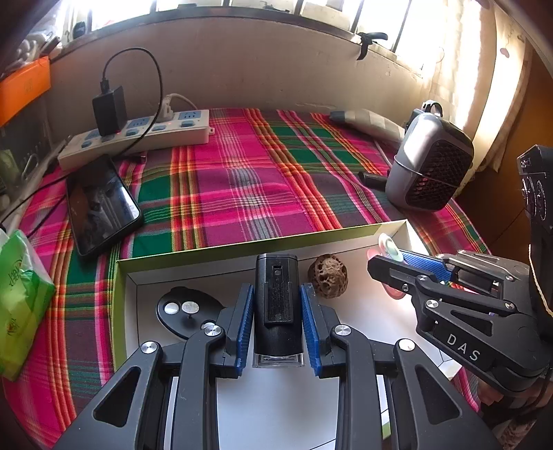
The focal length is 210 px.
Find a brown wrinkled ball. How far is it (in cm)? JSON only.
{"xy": [327, 274], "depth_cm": 14.0}
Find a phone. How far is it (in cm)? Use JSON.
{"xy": [104, 213], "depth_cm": 15.4}
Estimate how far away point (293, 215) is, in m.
0.204
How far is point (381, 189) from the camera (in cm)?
26.1
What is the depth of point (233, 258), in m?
0.139
